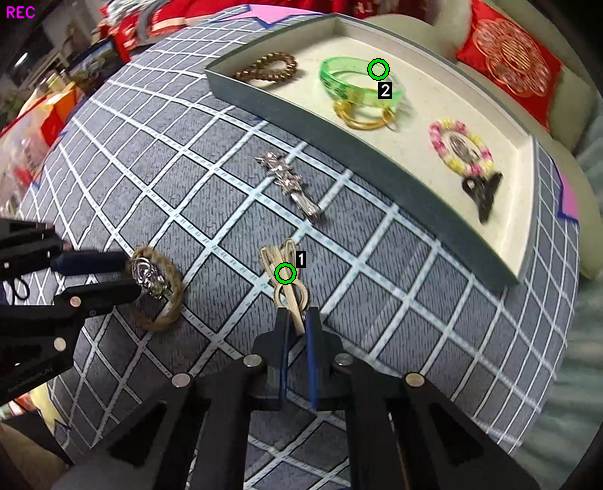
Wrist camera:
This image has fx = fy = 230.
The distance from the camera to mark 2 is 15.4 centimetres.
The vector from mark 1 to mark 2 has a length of 20.5 centimetres.
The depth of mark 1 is 13.1 centimetres.
